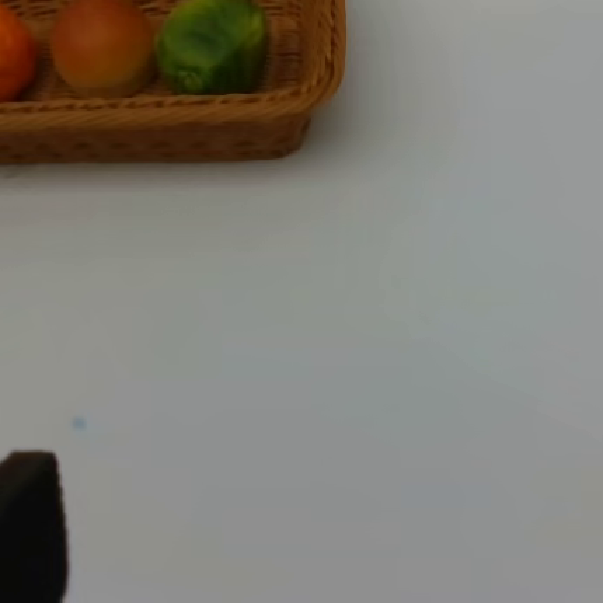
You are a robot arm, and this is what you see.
(1) Left or right: which way must the jaws travel to line up with the tan basket located at x=117, y=133?
Solution: left
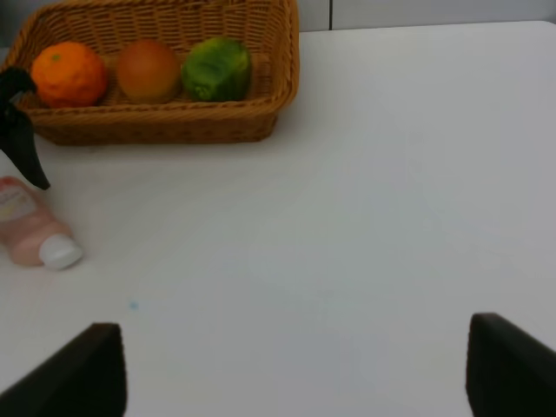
(2) Left or right: which way must the jaws travel to line up with the green fruit?
Solution: left
